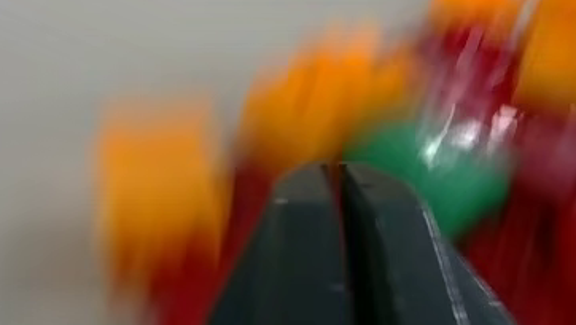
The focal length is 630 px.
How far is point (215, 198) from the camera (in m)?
0.155
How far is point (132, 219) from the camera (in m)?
0.148
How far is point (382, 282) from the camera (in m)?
0.066
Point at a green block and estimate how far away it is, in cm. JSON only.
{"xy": [463, 185], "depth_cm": 15.8}
